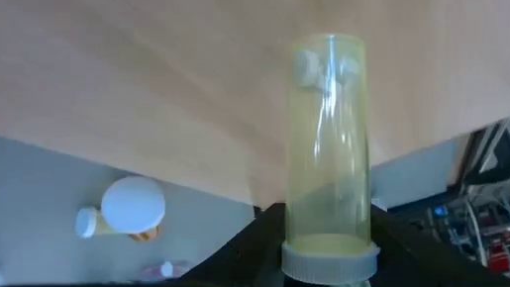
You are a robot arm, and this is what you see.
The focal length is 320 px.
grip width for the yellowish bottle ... 2.2 cm.
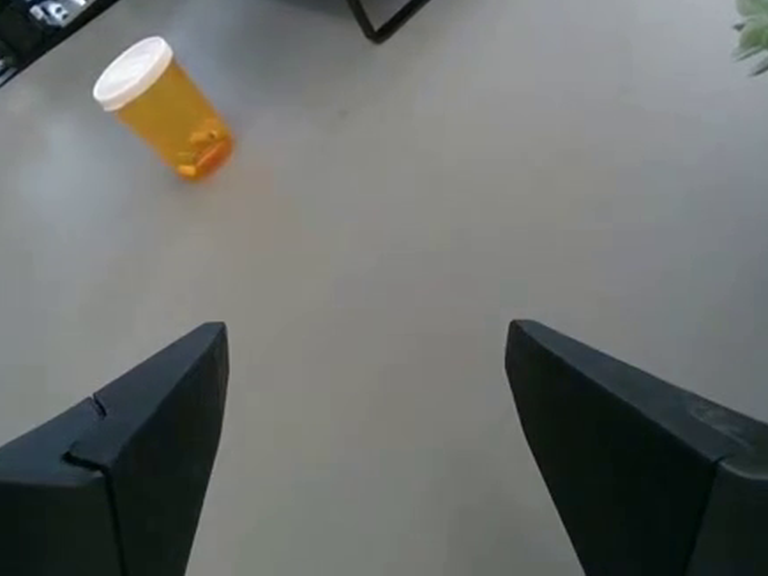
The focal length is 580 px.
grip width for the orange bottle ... 3.9 cm.
